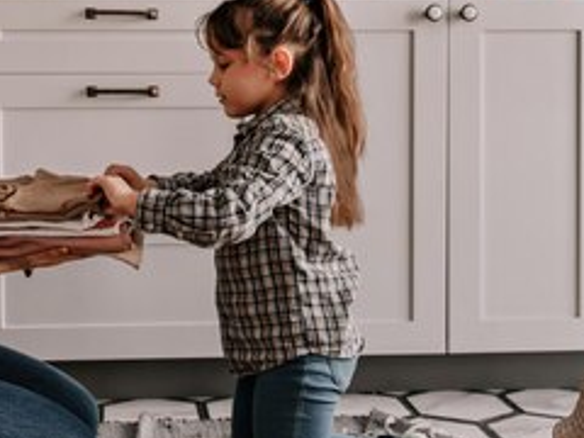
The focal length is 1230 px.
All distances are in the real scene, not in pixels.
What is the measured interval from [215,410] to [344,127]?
0.87m

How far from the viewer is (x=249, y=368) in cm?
191

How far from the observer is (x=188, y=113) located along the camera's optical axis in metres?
2.58

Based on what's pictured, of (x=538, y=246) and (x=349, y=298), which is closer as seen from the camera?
(x=349, y=298)

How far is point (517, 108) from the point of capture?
8.81ft

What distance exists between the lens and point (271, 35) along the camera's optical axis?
6.15 feet

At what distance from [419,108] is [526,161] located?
0.87 ft

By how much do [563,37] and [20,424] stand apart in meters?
1.46

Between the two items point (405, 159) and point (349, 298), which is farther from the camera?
point (405, 159)

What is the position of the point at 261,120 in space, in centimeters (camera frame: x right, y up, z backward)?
(-5, 15, -189)

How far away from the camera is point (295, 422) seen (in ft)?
6.13

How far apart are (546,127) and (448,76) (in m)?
0.24

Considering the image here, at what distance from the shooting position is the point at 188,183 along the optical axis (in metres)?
2.05

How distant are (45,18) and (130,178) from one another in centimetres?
60

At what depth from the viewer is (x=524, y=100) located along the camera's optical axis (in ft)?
8.82

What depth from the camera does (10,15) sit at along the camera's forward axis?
8.18ft

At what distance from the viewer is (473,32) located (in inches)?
104

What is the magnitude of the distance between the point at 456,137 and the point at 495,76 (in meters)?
0.16

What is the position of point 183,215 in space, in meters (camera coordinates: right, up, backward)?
(-0.16, 0.01, -1.77)

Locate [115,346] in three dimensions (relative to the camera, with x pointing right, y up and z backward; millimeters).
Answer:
(-375, -270, -2623)

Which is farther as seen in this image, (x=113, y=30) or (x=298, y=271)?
(x=113, y=30)
